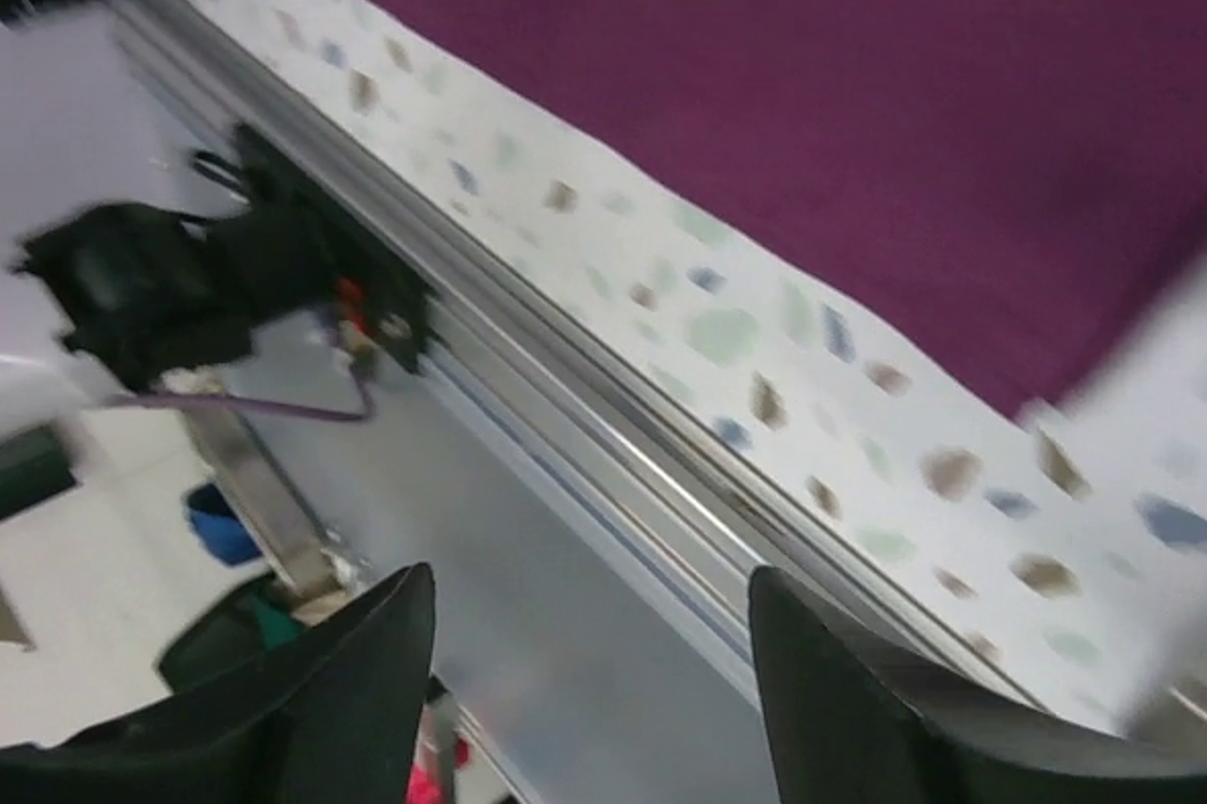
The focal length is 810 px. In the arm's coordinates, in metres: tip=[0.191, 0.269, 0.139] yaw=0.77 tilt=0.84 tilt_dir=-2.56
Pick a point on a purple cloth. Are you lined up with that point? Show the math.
Purple cloth: at (993, 156)
Going straight down, the gripper lands at: (937, 335)
Error right in the picture ≈ -0.001 m
Error up in the picture ≈ 0.046 m
Picture right, in the arm's axes = (cos(yaw), sin(yaw)) = (cos(0.77), sin(0.77)) = (0.718, 0.696)
Picture up, in the arm's axes = (-sin(yaw), cos(yaw)) = (-0.696, 0.718)
Move = error right × picture right + error up × picture up = -0.001 × (0.718, 0.696) + 0.046 × (-0.696, 0.718) = (-0.033, 0.032) m
Target = tip + move = (0.191, 0.269) + (-0.033, 0.032) = (0.158, 0.301) m
Distance to move = √((-0.033)² + 0.032²) = 0.046 m
Lined up (within 0.02 m)? 0.046 ≥ 0.02, so no
